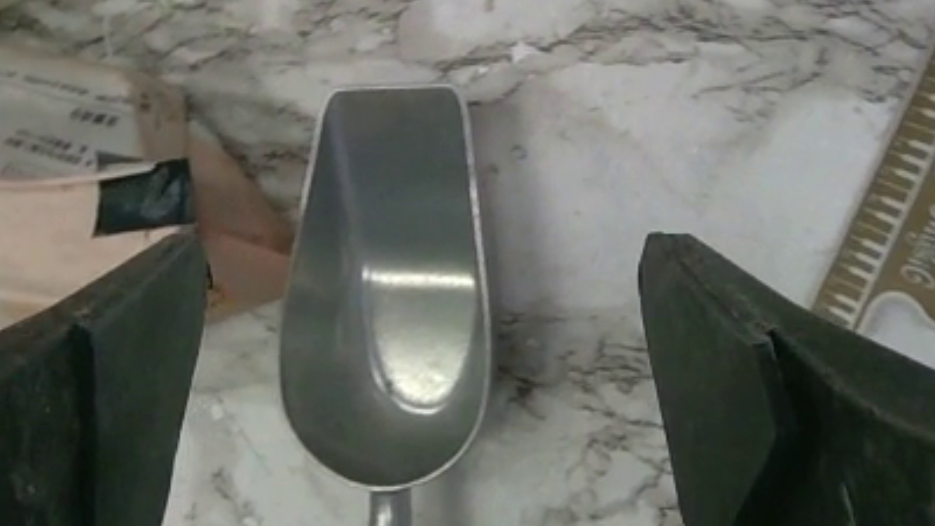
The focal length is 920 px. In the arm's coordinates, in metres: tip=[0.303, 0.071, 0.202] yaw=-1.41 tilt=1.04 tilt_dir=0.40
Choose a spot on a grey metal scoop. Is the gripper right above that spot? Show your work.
Grey metal scoop: pixel (384, 284)
Where the gripper would land: (638, 241)
Offset right in the picture ≈ -0.099 m
Offset up in the picture ≈ -0.015 m
Picture right, in the arm's axes = (cos(yaw), sin(yaw)) = (cos(-1.41), sin(-1.41)) = (0.160, -0.987)
Picture up, in the arm's axes = (-sin(yaw), cos(yaw)) = (0.987, 0.160)
Move = offset right · picture right + offset up · picture up = -0.099 · (0.160, -0.987) + (-0.015) · (0.987, 0.160) = (-0.031, 0.095) m
Target = tip + move = (0.303, 0.071) + (-0.031, 0.095) = (0.272, 0.166) m
Distance to move = √((-0.031)² + 0.095²) = 0.100 m
Lined up (within 0.02 m)? 0.100 ≥ 0.02, so no
